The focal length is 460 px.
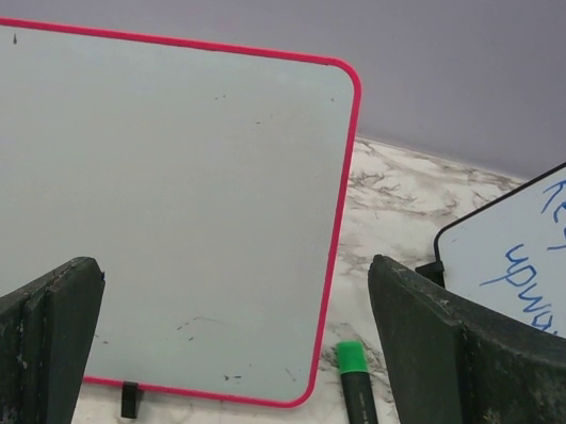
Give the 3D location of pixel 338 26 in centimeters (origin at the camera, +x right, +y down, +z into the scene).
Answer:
(7.6, -25.8, 64.3)

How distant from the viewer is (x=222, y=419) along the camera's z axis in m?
0.41

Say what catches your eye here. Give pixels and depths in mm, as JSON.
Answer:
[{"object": "green-capped marker", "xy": [357, 395], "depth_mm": 425}]

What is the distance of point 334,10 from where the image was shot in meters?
0.63

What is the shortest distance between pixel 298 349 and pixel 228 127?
19.2 cm

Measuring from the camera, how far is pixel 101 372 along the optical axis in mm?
393

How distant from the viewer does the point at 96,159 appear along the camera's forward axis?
36.7 centimetres

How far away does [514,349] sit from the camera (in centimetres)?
7.3

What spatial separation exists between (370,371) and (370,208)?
23.3 cm

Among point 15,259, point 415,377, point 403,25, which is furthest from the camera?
point 403,25

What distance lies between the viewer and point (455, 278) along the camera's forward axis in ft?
1.66

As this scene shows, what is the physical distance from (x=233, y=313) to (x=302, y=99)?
7.17 inches

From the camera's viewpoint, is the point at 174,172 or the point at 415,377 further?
the point at 174,172

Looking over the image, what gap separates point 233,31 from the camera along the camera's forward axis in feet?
2.28

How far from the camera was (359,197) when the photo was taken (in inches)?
25.07

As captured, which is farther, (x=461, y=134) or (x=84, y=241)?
(x=461, y=134)

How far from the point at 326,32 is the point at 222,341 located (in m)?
0.46

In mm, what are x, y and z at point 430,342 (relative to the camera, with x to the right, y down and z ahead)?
(30, 27, 99)
